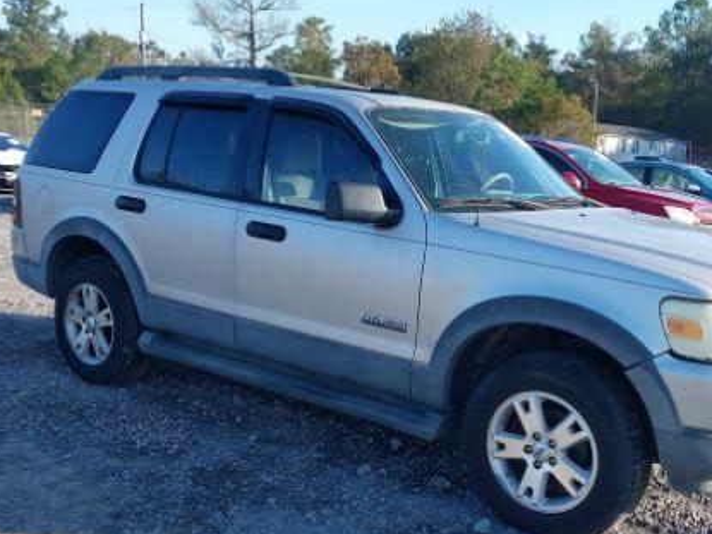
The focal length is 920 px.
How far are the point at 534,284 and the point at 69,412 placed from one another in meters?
3.07

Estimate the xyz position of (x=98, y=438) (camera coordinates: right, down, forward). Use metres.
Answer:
(-1.42, 0.95, 5.15)

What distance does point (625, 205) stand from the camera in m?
12.0

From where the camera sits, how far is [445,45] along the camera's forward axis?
47.5 m

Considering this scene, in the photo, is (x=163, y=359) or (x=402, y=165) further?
(x=163, y=359)

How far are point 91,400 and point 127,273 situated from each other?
0.83m

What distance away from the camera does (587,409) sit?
3.74 meters

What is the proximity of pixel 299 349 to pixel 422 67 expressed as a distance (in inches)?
1790

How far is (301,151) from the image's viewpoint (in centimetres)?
504

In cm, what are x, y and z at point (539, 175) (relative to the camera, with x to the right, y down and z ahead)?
(106, -53, 532)

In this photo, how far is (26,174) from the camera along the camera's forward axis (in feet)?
21.3

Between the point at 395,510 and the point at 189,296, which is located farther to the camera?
the point at 189,296

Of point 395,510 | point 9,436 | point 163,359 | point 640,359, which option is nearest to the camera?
point 640,359

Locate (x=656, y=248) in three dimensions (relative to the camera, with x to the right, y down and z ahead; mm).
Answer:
(1347, -86, 4074)

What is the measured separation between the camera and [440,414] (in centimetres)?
430

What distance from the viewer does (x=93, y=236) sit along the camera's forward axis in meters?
5.95

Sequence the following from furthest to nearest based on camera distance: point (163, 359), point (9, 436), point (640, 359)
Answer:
point (163, 359) → point (9, 436) → point (640, 359)

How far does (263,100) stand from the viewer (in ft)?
17.3

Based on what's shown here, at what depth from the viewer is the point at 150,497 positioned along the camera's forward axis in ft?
14.4

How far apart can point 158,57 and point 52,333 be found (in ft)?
243

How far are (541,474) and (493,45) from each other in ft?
155

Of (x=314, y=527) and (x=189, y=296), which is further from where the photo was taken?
(x=189, y=296)

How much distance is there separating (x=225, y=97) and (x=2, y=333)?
331 centimetres
